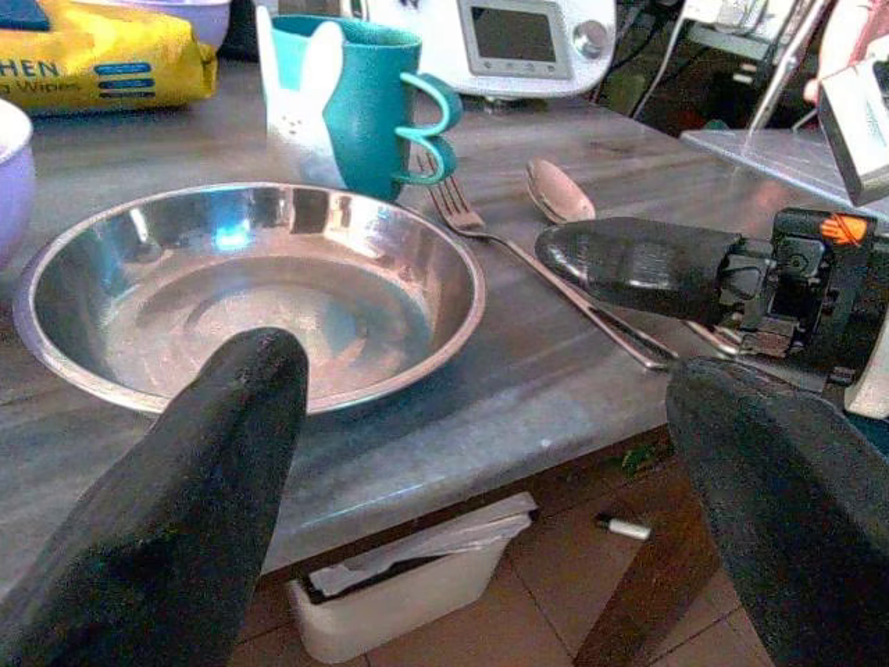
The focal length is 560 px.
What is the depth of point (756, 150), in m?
0.594
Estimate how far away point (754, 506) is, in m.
0.074
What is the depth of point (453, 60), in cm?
51.5
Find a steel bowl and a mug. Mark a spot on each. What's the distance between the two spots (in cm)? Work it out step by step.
Steel bowl: at (128, 299), depth ~ 21.1 cm
Mug: at (341, 79), depth ~ 25.1 cm
Difference in the image plane ~ 12.5 cm
Depth difference = 25.1 - 21.1 = 4.0 cm
Distance = sqrt(difference in the image plane**2 + depth difference**2) = sqrt(12.5**2 + 4.0**2) = 13.1 cm
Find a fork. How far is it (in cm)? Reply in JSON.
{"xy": [449, 200], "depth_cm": 34.7}
